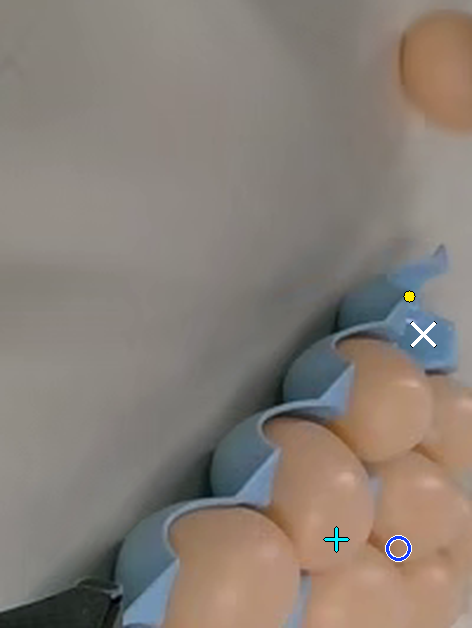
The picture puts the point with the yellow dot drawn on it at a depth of 362 mm.
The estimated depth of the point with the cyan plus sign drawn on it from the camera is 315 mm.
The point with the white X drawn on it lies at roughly 360 mm from the camera.
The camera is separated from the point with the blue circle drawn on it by 371 mm.
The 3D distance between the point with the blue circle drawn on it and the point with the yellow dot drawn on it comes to 97 mm.
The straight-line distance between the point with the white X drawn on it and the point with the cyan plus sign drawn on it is 88 mm.
